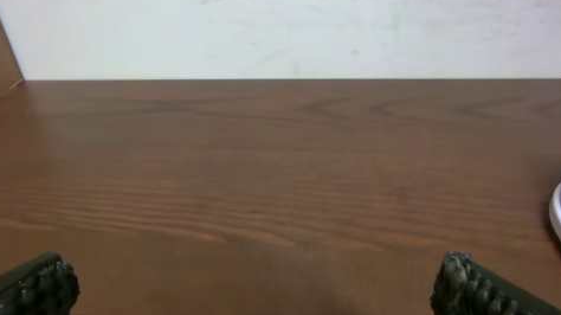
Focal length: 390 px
**Question:** Distance from camera: which is greater, the spot at (242, 274) or the spot at (348, 1)? Reply in plain English.
**Answer:** The farther one is the spot at (348, 1).

**Question:** Find the depth of the spot at (212, 250). Reply in plain English.
**Answer:** That's 309 millimeters.

**Question:** Depth check: is the spot at (429, 206) in front of the spot at (505, 55) from the camera's point of view?
**Answer:** yes

**Question:** The spot at (7, 65) — depth? Reply in plain English.
**Answer:** Approximately 621 millimeters.

**Question:** What is the distance between the camera and the spot at (159, 81)? Reply in plain English.
**Answer:** It's 603 millimeters away.

